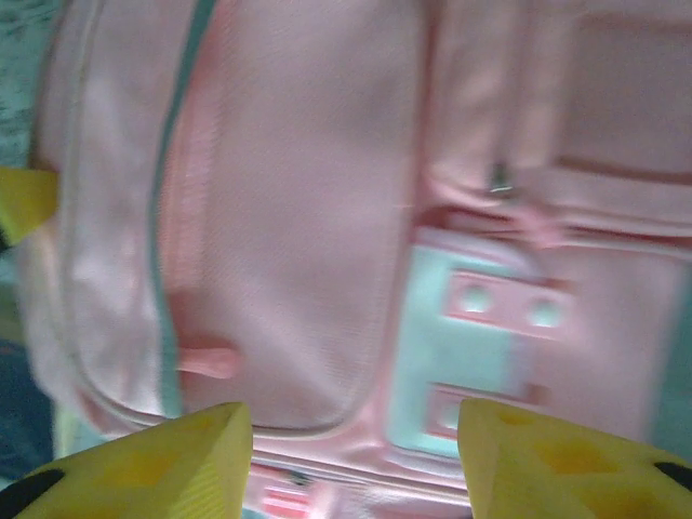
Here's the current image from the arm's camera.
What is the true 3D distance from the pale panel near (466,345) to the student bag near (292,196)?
approximately 10.5 cm
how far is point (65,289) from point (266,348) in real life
approximately 9.9 cm
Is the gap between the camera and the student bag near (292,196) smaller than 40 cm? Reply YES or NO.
YES
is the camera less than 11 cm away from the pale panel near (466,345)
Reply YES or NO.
NO
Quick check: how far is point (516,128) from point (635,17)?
approximately 7.7 cm
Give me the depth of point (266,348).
approximately 19.9 cm
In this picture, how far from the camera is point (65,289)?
approximately 19.8 cm
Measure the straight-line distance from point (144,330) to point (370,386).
approximately 11.1 cm
